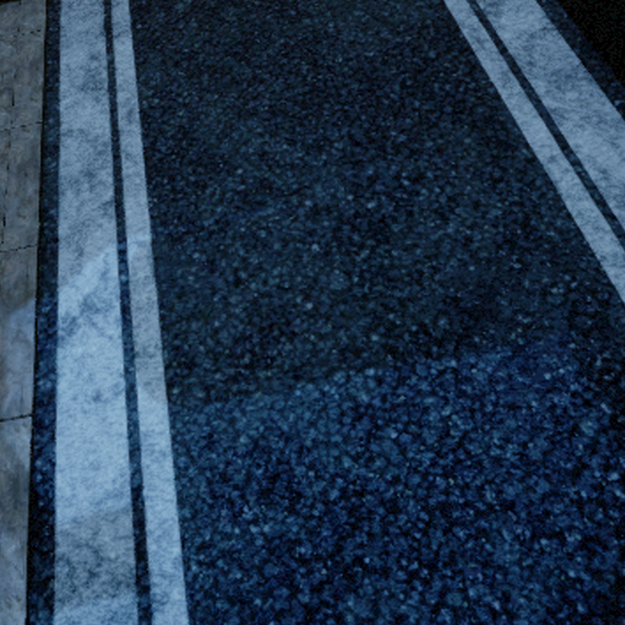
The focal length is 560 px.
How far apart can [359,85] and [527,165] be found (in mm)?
1406

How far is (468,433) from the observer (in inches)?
135

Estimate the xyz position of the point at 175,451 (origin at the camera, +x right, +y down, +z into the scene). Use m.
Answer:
(-0.81, 0.79, 3.35)

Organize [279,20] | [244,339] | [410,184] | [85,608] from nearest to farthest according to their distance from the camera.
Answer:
[85,608] < [244,339] < [410,184] < [279,20]

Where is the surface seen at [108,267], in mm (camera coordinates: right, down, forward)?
(-1444, -320, 3820)

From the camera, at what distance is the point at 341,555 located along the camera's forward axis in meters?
3.17

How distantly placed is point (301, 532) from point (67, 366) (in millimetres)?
1736

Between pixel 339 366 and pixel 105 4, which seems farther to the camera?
pixel 105 4

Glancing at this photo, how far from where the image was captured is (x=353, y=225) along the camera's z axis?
3957mm

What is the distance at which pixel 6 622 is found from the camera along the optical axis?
2.98 m

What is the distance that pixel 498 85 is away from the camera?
446 cm

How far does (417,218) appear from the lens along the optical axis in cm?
398

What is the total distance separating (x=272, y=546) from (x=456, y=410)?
1255mm

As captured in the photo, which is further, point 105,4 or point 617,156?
point 105,4

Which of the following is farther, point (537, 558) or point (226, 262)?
point (226, 262)

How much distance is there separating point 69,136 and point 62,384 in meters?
2.13

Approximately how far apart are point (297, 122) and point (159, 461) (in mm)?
2677

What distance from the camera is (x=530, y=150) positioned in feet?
13.8

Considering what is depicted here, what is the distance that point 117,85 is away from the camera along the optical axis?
4537mm

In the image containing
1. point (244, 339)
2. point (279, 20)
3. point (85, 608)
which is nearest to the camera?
point (85, 608)

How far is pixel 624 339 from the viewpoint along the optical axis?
3642 millimetres

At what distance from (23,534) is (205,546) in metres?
1.02

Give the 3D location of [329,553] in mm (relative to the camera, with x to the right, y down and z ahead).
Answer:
(56, 1209, 3167)
